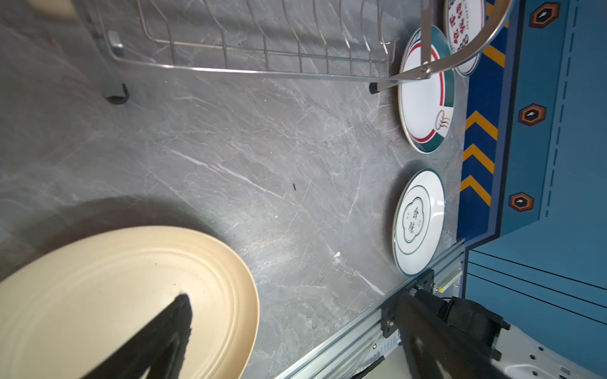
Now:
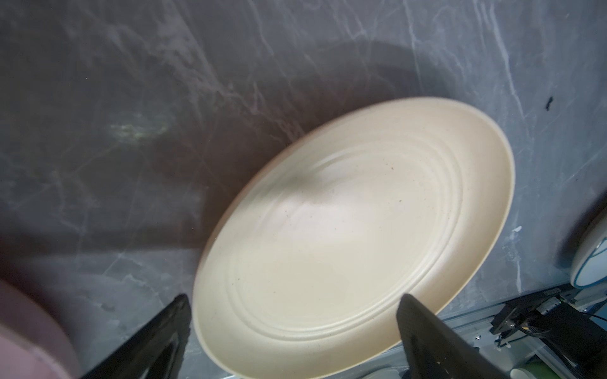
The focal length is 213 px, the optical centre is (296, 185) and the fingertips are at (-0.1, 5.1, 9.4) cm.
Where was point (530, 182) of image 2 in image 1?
[320, 226]
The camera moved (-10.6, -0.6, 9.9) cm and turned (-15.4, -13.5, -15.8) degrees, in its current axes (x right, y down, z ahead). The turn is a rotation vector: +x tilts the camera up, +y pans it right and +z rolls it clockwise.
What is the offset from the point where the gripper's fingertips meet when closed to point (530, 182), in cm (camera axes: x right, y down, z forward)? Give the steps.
Match in image 1: (320, 226)
Lens distortion: small
Corrected for the turn = (320, 226) rotated by (15.4, 13.5, 15.8) degrees = (367, 182)
Disparity in x = 367 − 530 = -163 px
Pixels from centre = 367 − 296 = 71 px
Depth = (focal length × move right − pixels from centre × move ahead) ÷ disparity = (213 × (-10.6) − 71 × 9.9) ÷ (-163) = (-2257.8 − 702.9) ÷ (-163) = -2960.7 ÷ (-163) = 18.2 cm
Right of the camera = (x − centre x) × depth ÷ focal length = (530 − 296) × 18.2 ÷ 213 = 20.0 cm
Down from the camera = (y − centre y) × depth ÷ focal length = (182 − 185) × 18.2 ÷ 213 = -0.3 cm
From the fingertips = (right, down, depth) − fingertips = (20.0, -0.3, 18.2) − (-0.1, 5.1, 9.4) = (20.1, -5.4, 8.8) cm
Between the fingers? no
